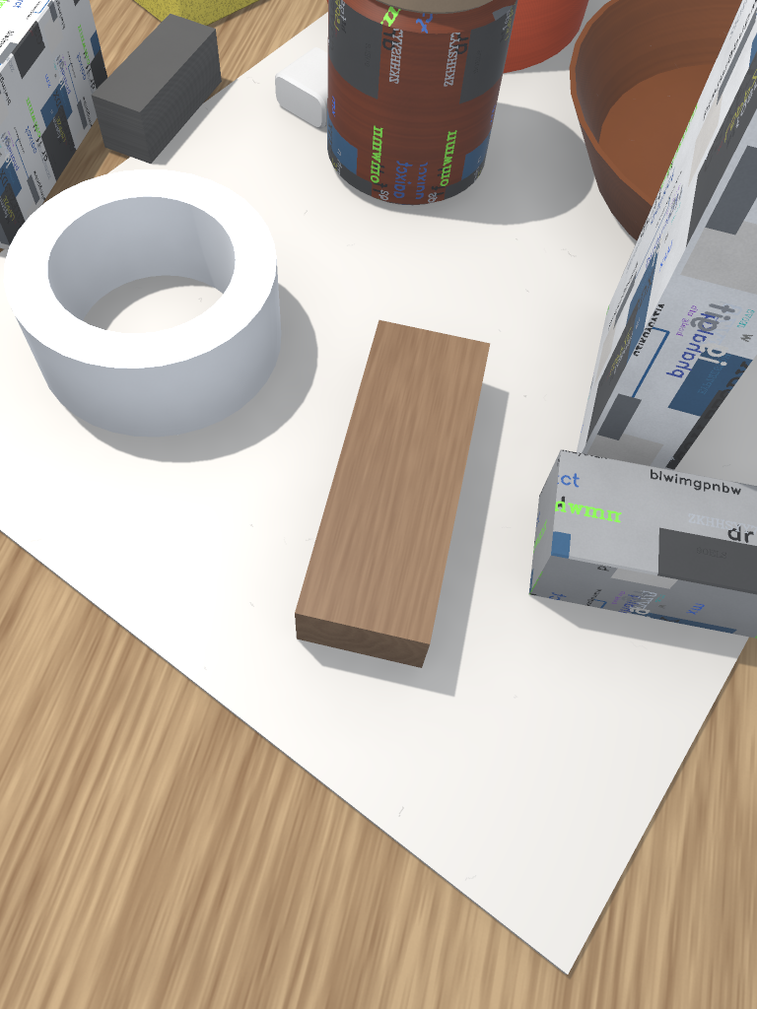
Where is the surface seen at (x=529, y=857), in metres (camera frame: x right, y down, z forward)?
(0.053, 0.123, 0.295)

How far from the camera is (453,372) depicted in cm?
35.9

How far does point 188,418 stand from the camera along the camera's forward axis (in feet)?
1.18

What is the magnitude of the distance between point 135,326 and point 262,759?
208 mm

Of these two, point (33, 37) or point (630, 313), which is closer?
point (630, 313)

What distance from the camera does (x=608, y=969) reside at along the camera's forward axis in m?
0.28

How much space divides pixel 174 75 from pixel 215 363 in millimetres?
194

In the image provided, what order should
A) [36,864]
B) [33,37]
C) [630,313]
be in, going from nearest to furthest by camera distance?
[36,864]
[630,313]
[33,37]

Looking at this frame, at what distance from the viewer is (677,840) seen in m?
0.30

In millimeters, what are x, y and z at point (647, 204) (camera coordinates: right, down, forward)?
(124, -139, 393)

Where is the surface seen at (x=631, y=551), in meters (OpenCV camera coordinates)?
(0.092, 0.017, 0.311)

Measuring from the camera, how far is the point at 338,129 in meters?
0.42

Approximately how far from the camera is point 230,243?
0.36m

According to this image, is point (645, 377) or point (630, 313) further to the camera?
point (630, 313)

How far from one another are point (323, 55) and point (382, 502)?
11.14 inches

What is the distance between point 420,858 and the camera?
29.2 centimetres

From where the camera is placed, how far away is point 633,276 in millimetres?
356

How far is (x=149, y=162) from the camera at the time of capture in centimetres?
44.6

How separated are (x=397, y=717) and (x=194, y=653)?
80 millimetres

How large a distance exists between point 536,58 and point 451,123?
0.486 ft

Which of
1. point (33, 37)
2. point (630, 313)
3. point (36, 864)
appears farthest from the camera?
point (33, 37)

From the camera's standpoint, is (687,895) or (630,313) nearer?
(687,895)

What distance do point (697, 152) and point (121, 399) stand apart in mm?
231
